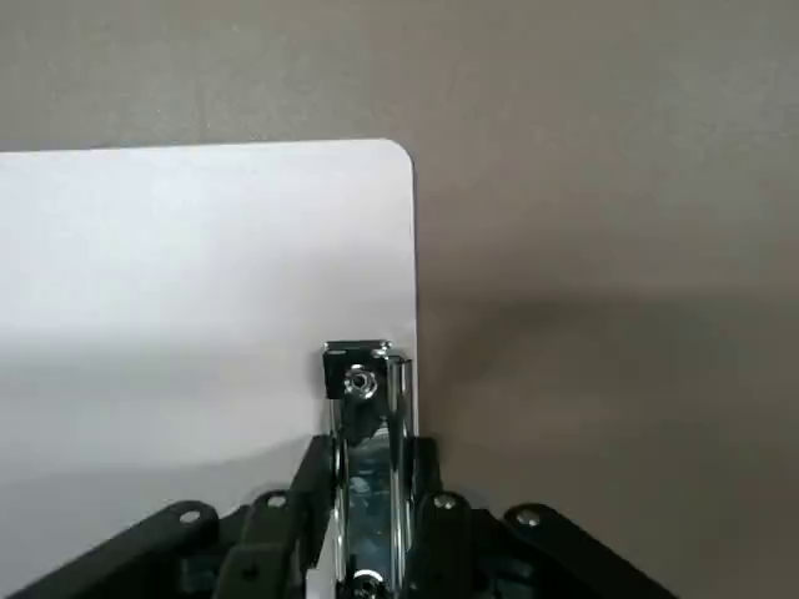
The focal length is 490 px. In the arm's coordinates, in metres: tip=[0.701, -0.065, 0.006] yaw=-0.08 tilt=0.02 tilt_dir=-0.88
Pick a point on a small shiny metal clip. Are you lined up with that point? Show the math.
Small shiny metal clip: at (365, 412)
Going straight down, the gripper lands at: (376, 463)
Gap right in the image ≈ -0.003 m
Gap up in the image ≈ 0.020 m
Image right, in the arm's axes = (cos(yaw), sin(yaw)) = (cos(-0.08), sin(-0.08)) = (0.997, -0.080)
Image up, in the arm's axes = (-sin(yaw), cos(yaw)) = (0.080, 0.997)
Move = gap right × image right + gap up × image up = -0.003 × (0.997, -0.080) + 0.020 × (0.080, 0.997) = (-0.001, 0.020) m
Goal = tip + move = (0.701, -0.065) + (-0.001, 0.020) = (0.700, -0.045) m
Length of the move = √((-0.001)² + 0.020²) = 0.02002 m
Lined up (within 0.02 m)? 0.02002 ≥ 0.02, so no
